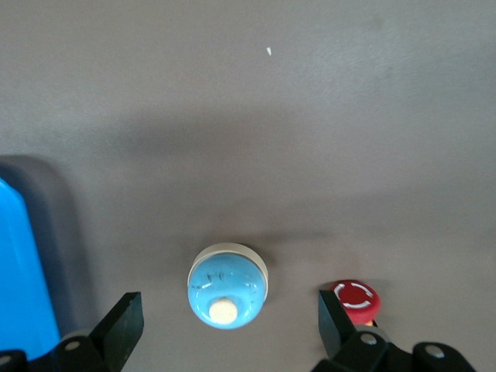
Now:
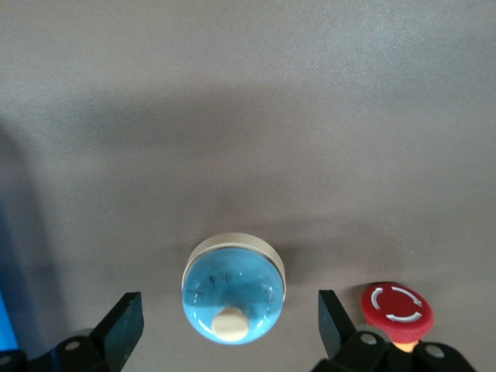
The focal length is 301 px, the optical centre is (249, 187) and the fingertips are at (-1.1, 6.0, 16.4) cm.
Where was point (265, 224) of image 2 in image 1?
[254, 232]
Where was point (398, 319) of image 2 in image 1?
[353, 307]
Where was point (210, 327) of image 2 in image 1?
[208, 314]
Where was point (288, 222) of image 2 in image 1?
[272, 230]
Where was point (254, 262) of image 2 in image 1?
[241, 264]
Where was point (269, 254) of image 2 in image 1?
[254, 258]
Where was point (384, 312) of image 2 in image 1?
[342, 302]
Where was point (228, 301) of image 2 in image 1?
[221, 294]
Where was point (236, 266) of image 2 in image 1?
[228, 268]
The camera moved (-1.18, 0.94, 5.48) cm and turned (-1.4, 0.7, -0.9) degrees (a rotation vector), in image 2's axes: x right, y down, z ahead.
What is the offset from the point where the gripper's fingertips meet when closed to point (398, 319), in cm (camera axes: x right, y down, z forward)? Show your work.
In image 1: (353, 307)
Lens distortion: small
Without the rotation = (353, 307) rotated by (1.4, -0.7, 0.9) degrees = (346, 300)
Parallax in x = 346 - 398 = -52 px
Pixels from centre = 346 - 249 = 97 px
Depth = (focal length * move right - pixels from centre * move ahead) / parallax = (301 * (-1.18) - 97 * 5.48) / (-52) = (-355.18 - 531.56) / (-52) = -886.74 / (-52) = 17.1 cm
Right of the camera ≈ 8.6 cm
Down from the camera ≈ 7.6 cm
From the fingertips = (right, down, depth) - fingertips = (8.6, 7.6, 17.1) - (-1.1, 6.0, 16.4) = (9.7, 1.6, 0.7) cm
If I closed now, would that point be between the fingertips? no
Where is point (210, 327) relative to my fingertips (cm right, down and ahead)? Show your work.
In image 1: (208, 314)
Lens distortion: small
Without the rotation = (208, 314) rotated by (1.4, -0.7, 0.9) degrees = (203, 305)
Parallax in y = 305 - 327 = -22 px
Pixels from centre = 305 - 187 = 118 px
Depth = (focal length * move down - pixels from centre * move ahead) / parallax = (301 * 0.94 - 118 * 5.48) / (-22) = (282.94 - 646.64) / (-22) = -363.7 / (-22) = 16.5 cm
Right of the camera = (x - centre x) * depth / focal length = (210 - 249) * 16.5 / 301 = -2.1 cm
Down from the camera = (y - centre y) * depth / focal length = (327 - 187) * 16.5 / 301 = 7.7 cm
From the fingertips = (right, down, depth) - fingertips = (-2.1, 7.7, 16.5) - (-1.1, 6.0, 16.4) = (-1.0, 1.7, 0.1) cm
If I closed now, would that point be between the fingertips? maybe
